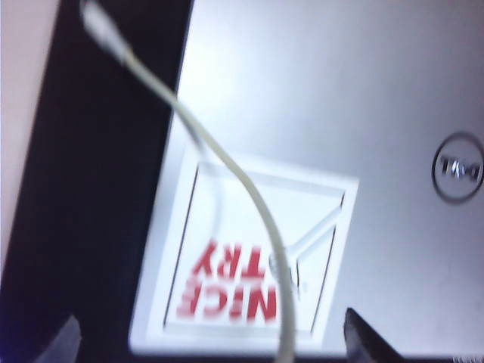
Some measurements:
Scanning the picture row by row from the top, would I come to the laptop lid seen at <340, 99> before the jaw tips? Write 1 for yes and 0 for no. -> 1
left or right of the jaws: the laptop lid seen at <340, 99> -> Right
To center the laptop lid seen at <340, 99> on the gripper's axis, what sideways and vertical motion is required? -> Right by 55 millimetres and up by 24 millimetres
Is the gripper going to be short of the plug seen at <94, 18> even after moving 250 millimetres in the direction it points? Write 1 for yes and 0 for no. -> 0
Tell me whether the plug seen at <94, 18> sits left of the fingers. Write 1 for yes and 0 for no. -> 1
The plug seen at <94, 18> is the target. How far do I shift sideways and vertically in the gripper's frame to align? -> Left by 61 millimetres and up by 63 millimetres
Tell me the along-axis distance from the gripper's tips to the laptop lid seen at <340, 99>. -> 113 millimetres
